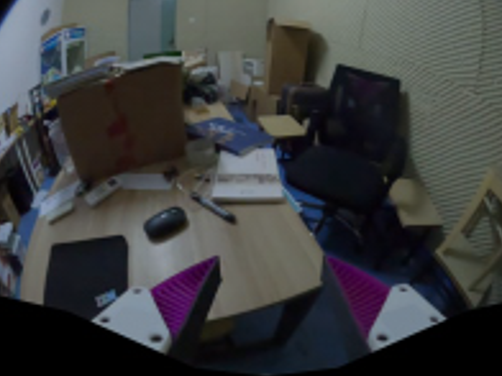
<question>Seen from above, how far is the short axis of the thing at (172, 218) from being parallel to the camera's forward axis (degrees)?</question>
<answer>35</answer>
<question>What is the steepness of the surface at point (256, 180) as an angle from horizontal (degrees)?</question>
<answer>1</answer>
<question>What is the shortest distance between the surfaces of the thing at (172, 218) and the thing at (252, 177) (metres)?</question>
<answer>0.088</answer>
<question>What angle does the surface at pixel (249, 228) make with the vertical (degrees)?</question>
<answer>90</answer>
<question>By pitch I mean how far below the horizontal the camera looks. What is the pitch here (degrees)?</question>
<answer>39</answer>
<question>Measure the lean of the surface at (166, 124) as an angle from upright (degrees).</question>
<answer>1</answer>
